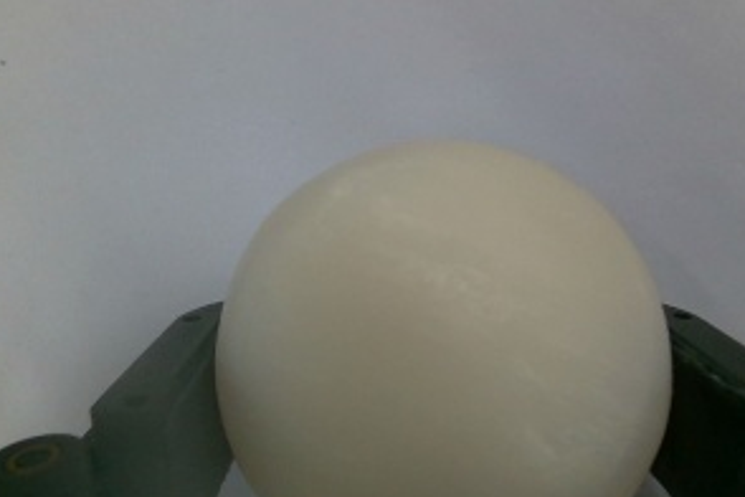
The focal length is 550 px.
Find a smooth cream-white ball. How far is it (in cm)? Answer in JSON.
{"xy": [444, 346], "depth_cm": 6.6}
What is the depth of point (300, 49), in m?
0.126
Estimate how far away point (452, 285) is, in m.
0.067
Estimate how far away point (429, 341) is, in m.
0.067
